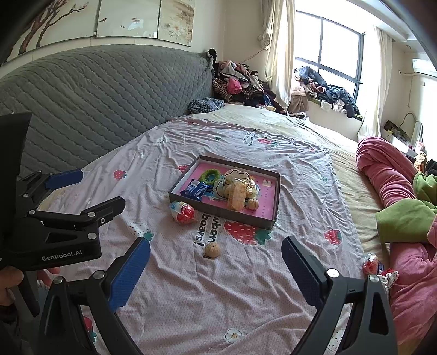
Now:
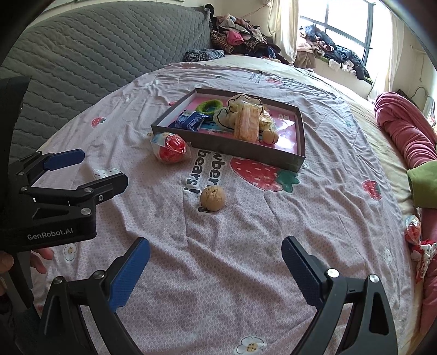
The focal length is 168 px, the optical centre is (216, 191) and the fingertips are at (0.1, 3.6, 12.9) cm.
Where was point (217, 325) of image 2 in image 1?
[214, 320]
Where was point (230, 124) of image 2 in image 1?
[225, 194]
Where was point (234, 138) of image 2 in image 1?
[227, 208]
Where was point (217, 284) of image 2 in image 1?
[214, 298]
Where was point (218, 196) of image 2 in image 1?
[215, 249]
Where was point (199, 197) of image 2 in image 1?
[204, 249]
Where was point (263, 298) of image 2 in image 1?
[240, 307]
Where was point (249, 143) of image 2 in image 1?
[237, 212]
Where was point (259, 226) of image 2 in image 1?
[239, 267]
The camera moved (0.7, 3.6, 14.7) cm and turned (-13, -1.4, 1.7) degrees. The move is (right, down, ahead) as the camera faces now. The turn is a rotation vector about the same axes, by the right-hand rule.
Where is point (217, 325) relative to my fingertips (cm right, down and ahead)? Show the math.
Match in image 1: (214, 320)
Lens distortion: too large to triangulate
Estimated depth ≈ 12.7 cm
Right of the camera ≈ 0.0 cm
Down from the camera ≈ 13.3 cm
From the fingertips = (right, down, depth) − fingertips = (0.0, 13.3, 12.7) − (0.1, 3.6, 12.9) = (-0.1, 9.7, -0.2) cm
Between the fingers? no
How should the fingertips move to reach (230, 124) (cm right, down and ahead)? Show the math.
Match in image 1: (225, 194)
Lens distortion: too large to triangulate
Estimated depth ≈ 31.6 cm
Right of the camera ≈ 2.8 cm
Down from the camera ≈ -13.4 cm
From the fingertips = (right, down, depth) − fingertips = (2.8, -13.4, 31.6) − (0.1, 3.6, 12.9) = (2.7, -17.0, 18.7) cm
Between the fingers? no
